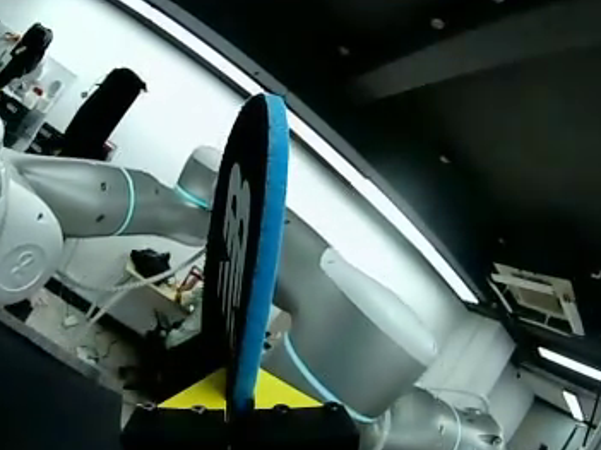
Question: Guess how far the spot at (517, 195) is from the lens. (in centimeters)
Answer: about 317.5 cm

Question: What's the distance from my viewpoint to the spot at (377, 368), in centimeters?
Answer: about 28.0 cm

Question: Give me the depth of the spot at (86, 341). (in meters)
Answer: about 2.405 m

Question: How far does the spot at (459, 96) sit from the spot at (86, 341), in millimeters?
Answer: about 3626 mm

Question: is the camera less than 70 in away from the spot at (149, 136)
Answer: nope

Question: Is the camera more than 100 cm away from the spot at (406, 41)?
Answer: yep

